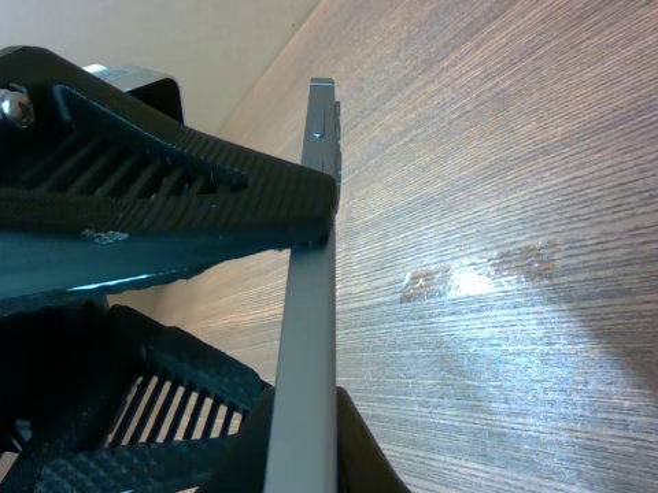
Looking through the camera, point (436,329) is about 0.228 meters away.
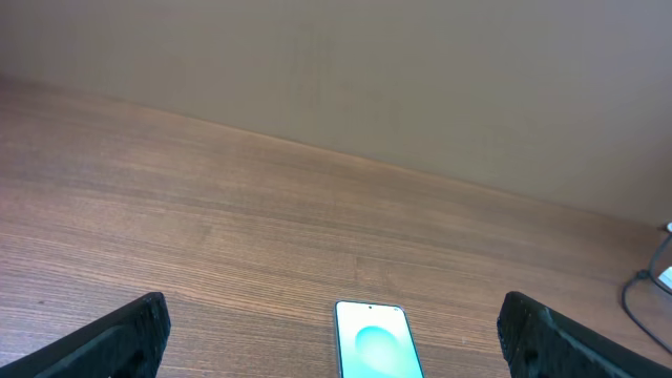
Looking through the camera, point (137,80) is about 0.558 meters away.
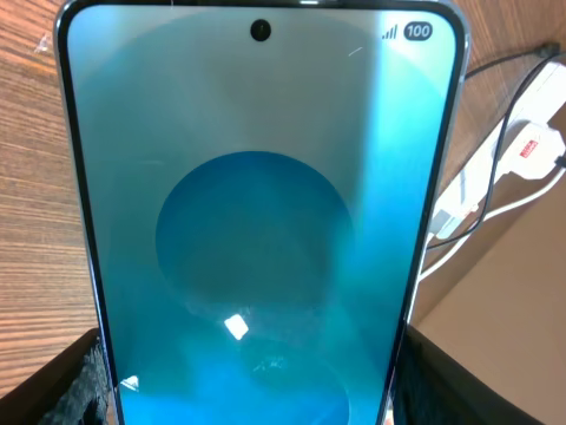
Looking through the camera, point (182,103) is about 0.066 meters away.
